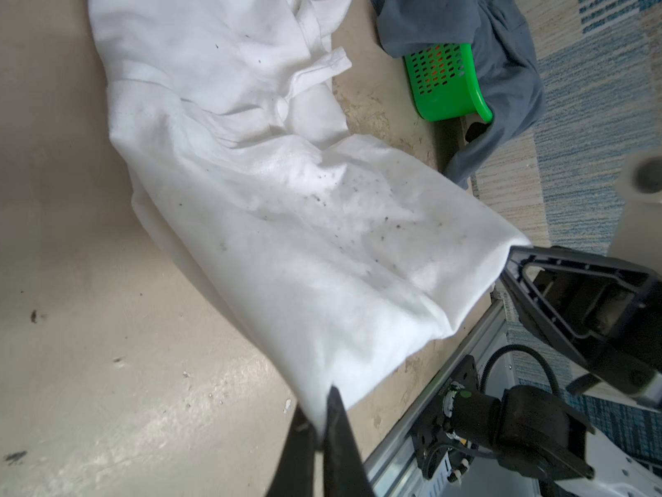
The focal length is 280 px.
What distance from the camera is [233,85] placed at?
0.705 feet

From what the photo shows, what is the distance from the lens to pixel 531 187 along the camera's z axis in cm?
55.3

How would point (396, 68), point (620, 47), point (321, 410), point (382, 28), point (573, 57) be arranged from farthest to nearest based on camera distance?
point (573, 57), point (620, 47), point (396, 68), point (382, 28), point (321, 410)

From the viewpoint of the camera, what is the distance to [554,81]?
0.502m

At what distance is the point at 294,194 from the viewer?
0.213 metres

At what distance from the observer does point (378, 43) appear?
38.0 centimetres

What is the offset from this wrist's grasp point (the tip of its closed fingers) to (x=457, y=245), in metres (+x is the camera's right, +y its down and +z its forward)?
(0.088, -0.050, 0.091)

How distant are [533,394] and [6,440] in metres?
0.478

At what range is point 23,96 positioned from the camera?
144 mm

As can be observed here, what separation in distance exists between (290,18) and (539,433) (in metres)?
0.486

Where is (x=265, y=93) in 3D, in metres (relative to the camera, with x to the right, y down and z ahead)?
(-0.056, -0.122, 0.229)

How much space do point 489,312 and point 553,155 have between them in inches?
11.77

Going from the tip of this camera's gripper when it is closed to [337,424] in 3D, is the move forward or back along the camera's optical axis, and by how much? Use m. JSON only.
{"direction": "back", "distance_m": 0.020}

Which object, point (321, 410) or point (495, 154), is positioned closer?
point (321, 410)

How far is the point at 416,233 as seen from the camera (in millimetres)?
198

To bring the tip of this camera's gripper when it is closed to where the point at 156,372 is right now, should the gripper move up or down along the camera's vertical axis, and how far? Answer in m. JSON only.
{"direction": "down", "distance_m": 0.028}

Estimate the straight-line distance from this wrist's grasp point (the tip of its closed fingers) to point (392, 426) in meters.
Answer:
0.306

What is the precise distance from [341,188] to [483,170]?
0.505 m

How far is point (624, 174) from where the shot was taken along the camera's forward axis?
0.669ft

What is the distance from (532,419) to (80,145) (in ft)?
1.620

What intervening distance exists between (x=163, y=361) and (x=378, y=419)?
0.249 m

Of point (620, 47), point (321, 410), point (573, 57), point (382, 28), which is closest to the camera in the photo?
point (321, 410)

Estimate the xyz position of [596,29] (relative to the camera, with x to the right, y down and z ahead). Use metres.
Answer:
(0.425, -0.328, 0.455)

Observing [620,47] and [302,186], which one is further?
[620,47]

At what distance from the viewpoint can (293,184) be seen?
0.708 feet

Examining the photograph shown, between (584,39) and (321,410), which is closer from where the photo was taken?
(321,410)

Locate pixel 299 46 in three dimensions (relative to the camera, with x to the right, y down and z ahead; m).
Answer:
(-0.030, -0.174, 0.249)
